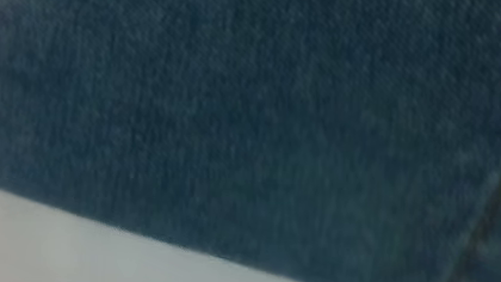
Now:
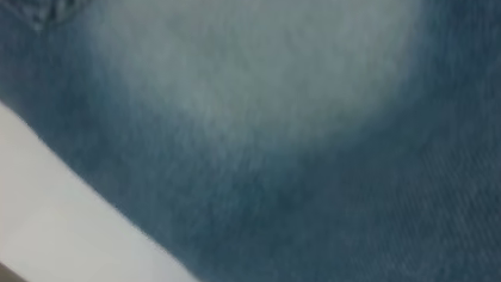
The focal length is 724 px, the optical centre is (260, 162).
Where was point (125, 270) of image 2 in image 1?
out of view
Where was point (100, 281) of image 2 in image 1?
out of view
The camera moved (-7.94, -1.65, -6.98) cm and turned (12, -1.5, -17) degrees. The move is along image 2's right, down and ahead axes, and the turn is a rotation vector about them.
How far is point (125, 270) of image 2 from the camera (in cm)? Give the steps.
In image 1: out of view, so can't triangulate
Depth by eye ~ 27.9 cm
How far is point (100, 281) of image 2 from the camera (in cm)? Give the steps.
In image 1: out of view, so can't triangulate
Depth by eye ~ 28.4 cm
